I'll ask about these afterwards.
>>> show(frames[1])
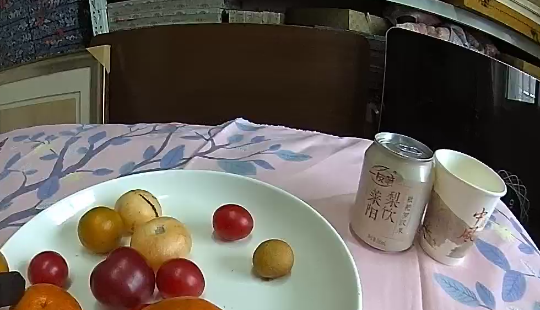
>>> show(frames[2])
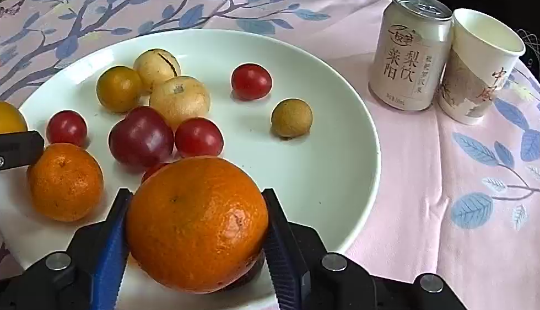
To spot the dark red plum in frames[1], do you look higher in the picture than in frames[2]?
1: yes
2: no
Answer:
2: no
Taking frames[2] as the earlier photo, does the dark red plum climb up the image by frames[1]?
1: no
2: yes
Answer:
1: no
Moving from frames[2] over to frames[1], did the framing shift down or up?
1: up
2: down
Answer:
1: up
